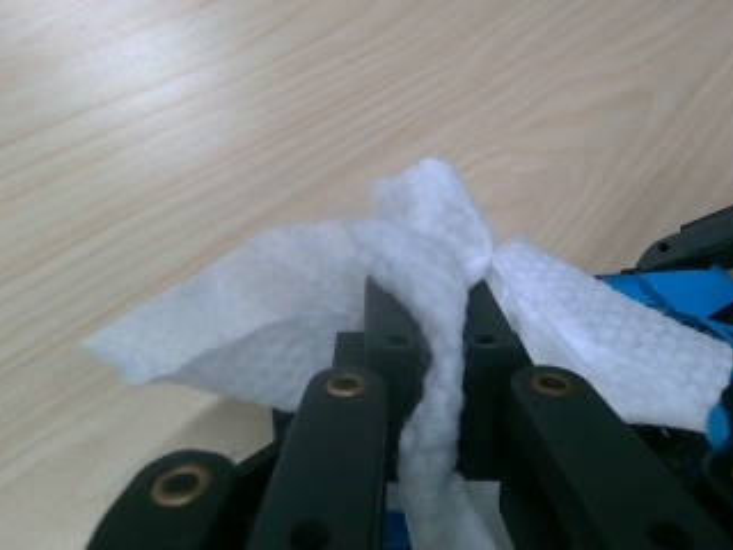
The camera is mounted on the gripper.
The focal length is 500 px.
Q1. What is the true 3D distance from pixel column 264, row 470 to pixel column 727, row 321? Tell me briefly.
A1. ~0.14 m

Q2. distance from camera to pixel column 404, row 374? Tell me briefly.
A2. About 0.08 m.

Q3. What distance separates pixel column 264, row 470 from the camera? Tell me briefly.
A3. Approximately 0.06 m.

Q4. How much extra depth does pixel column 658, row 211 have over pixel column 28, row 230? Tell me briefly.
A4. Close to 0.03 m.

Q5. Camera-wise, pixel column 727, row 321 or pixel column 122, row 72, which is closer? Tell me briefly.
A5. It looks like pixel column 727, row 321 is nearer.

